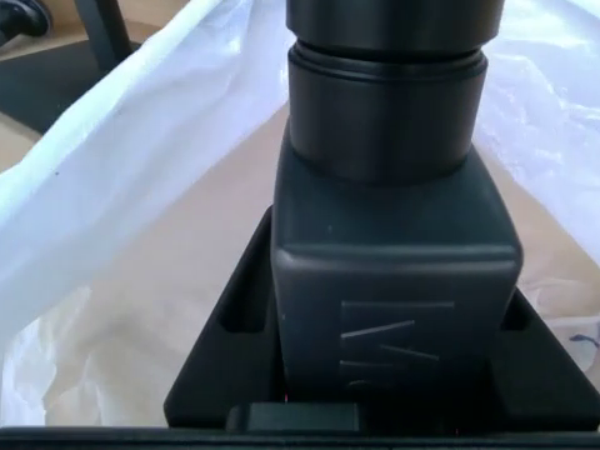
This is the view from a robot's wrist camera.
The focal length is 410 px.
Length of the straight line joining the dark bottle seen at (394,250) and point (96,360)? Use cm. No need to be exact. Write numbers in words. nineteen centimetres
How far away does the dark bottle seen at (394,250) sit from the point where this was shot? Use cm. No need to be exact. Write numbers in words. six centimetres
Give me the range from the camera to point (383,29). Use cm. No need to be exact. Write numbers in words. five centimetres
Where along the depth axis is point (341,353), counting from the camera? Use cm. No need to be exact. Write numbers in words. seven centimetres
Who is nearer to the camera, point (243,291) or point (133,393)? point (243,291)
